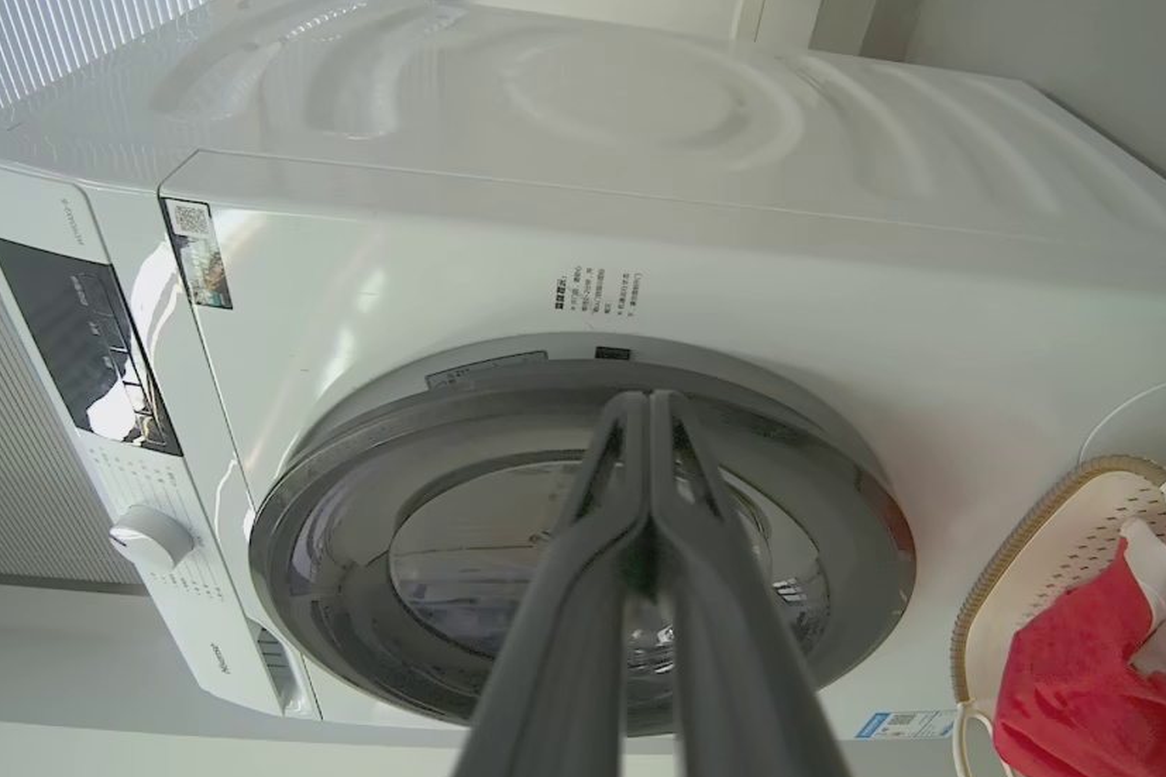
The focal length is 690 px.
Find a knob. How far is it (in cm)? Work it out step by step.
Pixel: (148, 536)
Opposite edges: (123, 515), (178, 563)
Size in the image = √((178 − 123)² + (563 − 515)²) = 73 px
Actual size ≈ 5.7 cm
Distance = focal length × actual size / size in the image = 690 × 5.7 / 73 = 53.9 cm
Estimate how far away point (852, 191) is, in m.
0.462
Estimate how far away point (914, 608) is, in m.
0.581
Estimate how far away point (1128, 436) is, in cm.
46.1
